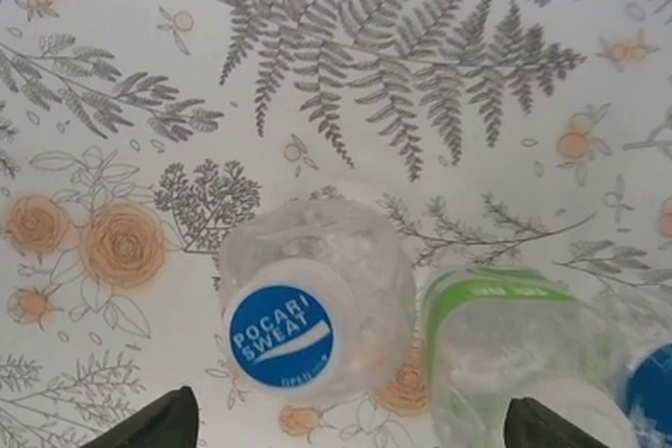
From the jaws, how far left or right is the white cap at (573, 399)? In mm, please. Answer in JSON. Use signs: + is left.
Answer:
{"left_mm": -54}
quick check: the bottle at (510, 336) left or right of the tool tip
Answer in JSON.
Answer:
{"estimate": "right"}
Tell me whether the jaws would still fall short of the bottle at (510, 336) once pushed 35 mm along their axis. Answer in JSON.
Answer:
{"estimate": true}
How far away along the pointing direction is the white cap at (573, 399) from the gripper fingertips? In mm, please. Answer in JSON.
Answer:
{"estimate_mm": 10}
